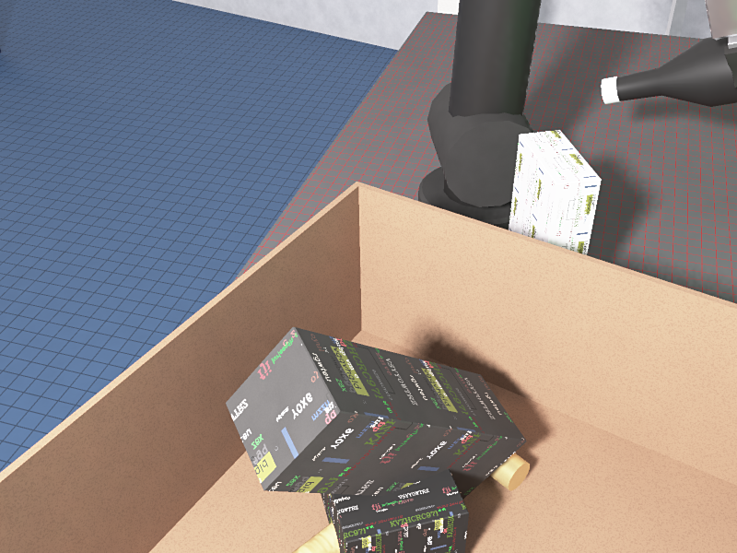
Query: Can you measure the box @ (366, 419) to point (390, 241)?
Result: 26.6 centimetres.
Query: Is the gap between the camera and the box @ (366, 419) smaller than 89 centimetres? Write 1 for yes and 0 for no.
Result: 1
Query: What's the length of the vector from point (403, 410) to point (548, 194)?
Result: 30.1 centimetres.
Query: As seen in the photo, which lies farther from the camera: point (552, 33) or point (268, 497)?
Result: Point (552, 33).
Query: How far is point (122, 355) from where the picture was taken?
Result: 198.9 centimetres.
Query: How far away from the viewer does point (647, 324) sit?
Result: 62.3 centimetres.
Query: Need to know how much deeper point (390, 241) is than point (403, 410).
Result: 20.4 centimetres.
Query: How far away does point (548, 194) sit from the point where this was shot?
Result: 73.4 centimetres.
